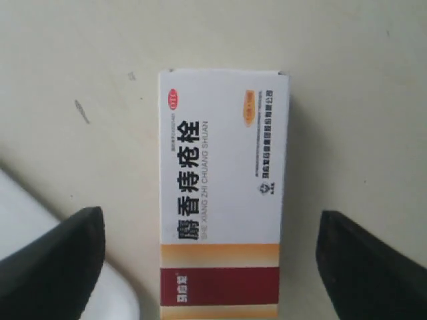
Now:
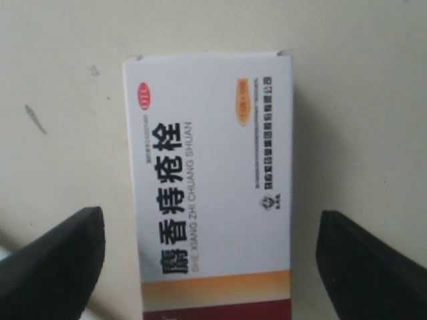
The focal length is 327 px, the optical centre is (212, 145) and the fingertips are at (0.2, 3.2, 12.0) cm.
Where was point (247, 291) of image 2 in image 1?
[244, 257]
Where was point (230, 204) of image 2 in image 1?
[234, 188]
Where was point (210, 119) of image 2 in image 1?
[223, 120]
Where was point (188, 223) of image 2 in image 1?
[200, 200]
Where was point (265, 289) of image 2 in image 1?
[259, 257]
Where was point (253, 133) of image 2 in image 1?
[256, 133]
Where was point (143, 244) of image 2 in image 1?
[164, 213]
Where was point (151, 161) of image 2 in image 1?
[174, 150]
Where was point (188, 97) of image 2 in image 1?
[207, 102]
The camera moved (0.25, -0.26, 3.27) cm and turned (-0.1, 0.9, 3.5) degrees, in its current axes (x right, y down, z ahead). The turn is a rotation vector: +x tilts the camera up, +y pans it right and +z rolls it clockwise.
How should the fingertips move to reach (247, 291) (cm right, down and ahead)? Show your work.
Same point in image 1: (244, 257)
Lens distortion: small
Corrected for the turn = (244, 257) rotated by (0.1, -0.9, -3.5) degrees = (246, 254)
Shift in y = 254 - 291 = -37 px
Pixels from centre = 254 - 145 = 109 px
Depth = (focal length × move down - pixels from centre × move ahead) / shift = (327 × (-0.26) - 109 × 3.27) / (-37) = (-85.02 - 356.43) / (-37) = -441.45 / (-37) = 11.9 cm
Right of the camera = (x - centre x) × depth / focal length = (247 - 212) × 11.9 / 327 = 1.3 cm
Down from the camera = (y - centre y) × depth / focal length = (291 - 145) × 11.9 / 327 = 5.3 cm
From the fingertips = (right, down, depth) - fingertips = (1.3, 5.3, 11.9) - (0.2, 3.2, 12.0) = (1.1, 2.1, -0.1) cm
Would closing now pinch that exact spot? no
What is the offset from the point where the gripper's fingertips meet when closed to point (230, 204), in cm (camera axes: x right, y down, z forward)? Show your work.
Same point in image 1: (234, 188)
Lens distortion: small
Corrected for the turn = (234, 188) rotated by (0.1, -0.9, -3.5) degrees = (231, 186)
Shift in y = 186 - 204 = -18 px
Pixels from centre = 186 - 145 = 41 px
Depth = (focal length × move down - pixels from centre × move ahead) / shift = (327 × (-0.26) - 41 × 3.27) / (-18) = (-85.02 - 134.07) / (-18) = -219.09 / (-18) = 12.2 cm
Right of the camera = (x - centre x) × depth / focal length = (230 - 212) × 12.2 / 327 = 0.7 cm
Down from the camera = (y - centre y) × depth / focal length = (204 - 145) × 12.2 / 327 = 2.2 cm
From the fingertips = (right, down, depth) - fingertips = (0.7, 2.2, 12.2) - (0.2, 3.2, 12.0) = (0.5, -1.0, 0.2) cm
Would closing now pinch that exact spot? maybe
